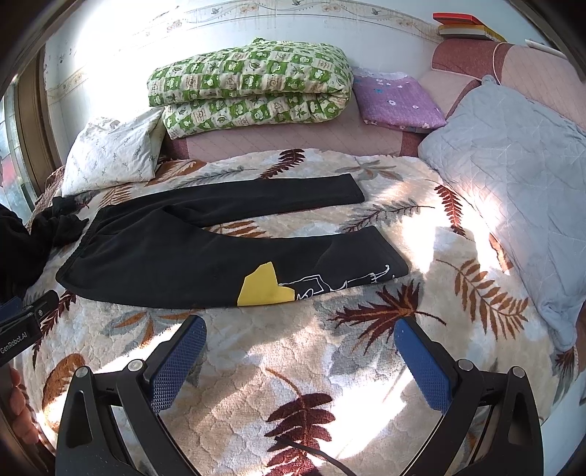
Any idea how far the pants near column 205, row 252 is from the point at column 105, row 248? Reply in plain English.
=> I get 8.0 inches.
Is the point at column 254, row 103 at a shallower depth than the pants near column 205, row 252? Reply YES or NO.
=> NO
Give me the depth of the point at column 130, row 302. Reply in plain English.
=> Around 8.9 inches.
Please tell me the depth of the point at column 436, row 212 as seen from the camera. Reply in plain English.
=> I'd say 15.1 inches.
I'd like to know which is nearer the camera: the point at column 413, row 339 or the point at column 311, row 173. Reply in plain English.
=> It's the point at column 413, row 339.
